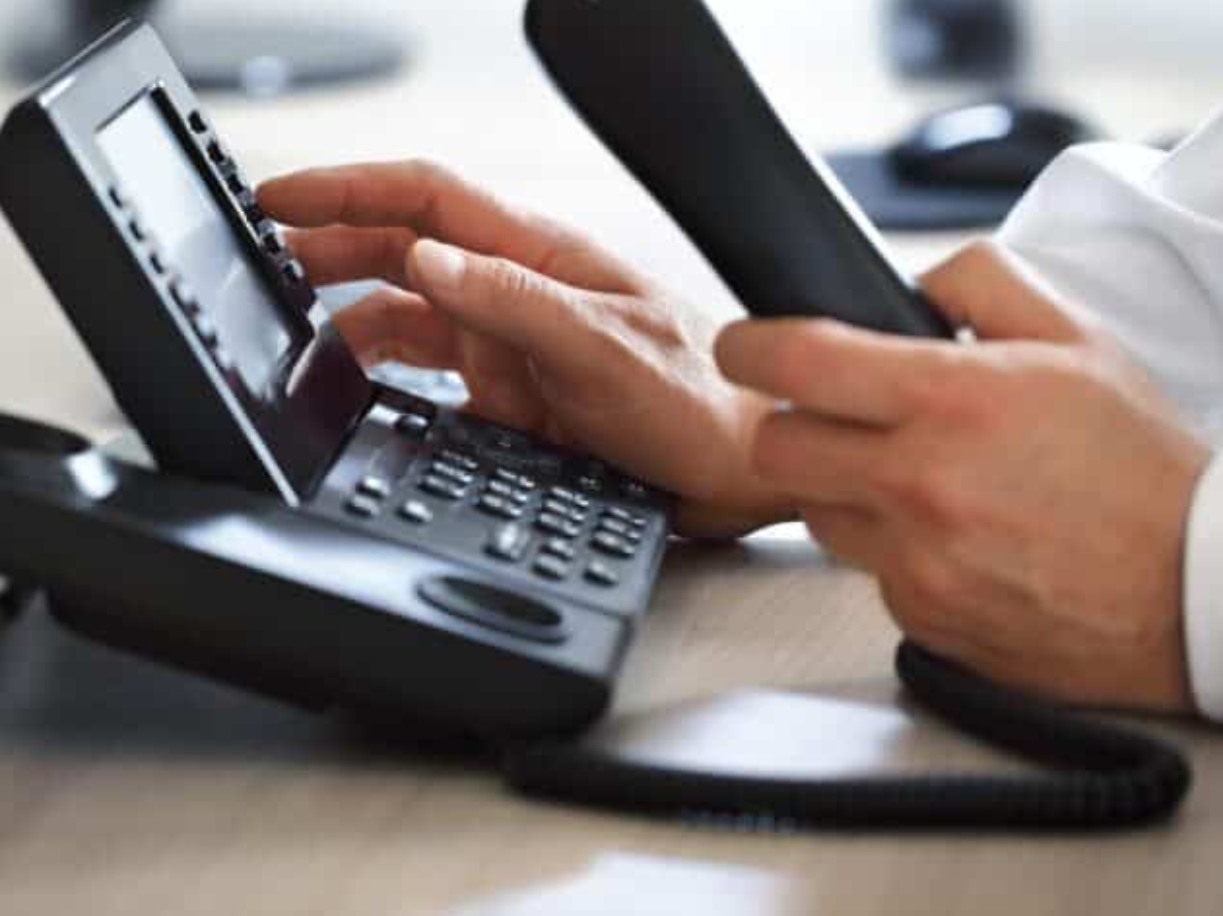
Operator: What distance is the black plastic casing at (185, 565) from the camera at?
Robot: About 32.4in from the camera.
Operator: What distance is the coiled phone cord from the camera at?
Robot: About 32.0in from the camera.
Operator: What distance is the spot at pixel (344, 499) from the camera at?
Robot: About 34.4in from the camera.
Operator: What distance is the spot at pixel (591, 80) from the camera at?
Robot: About 34.1in from the camera.
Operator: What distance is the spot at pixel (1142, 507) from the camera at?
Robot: About 34.2in from the camera.
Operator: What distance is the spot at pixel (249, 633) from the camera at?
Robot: About 32.6in from the camera.
